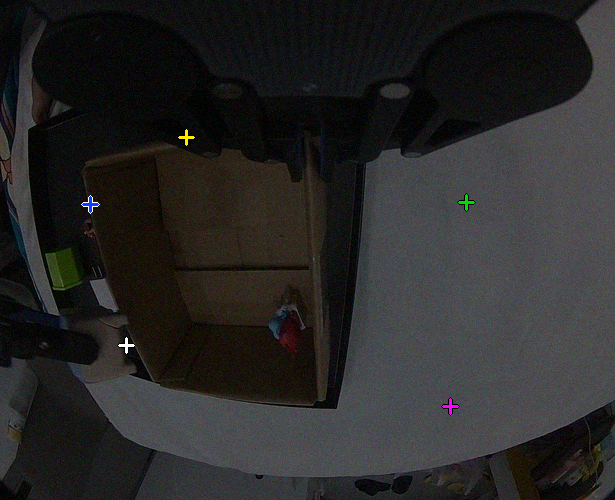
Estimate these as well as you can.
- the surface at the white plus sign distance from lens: 32.9 cm
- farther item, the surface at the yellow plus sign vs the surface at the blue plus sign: the surface at the blue plus sign
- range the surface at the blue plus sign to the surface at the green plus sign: 30.4 cm
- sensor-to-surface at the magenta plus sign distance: 34.6 cm
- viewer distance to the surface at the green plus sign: 23.5 cm
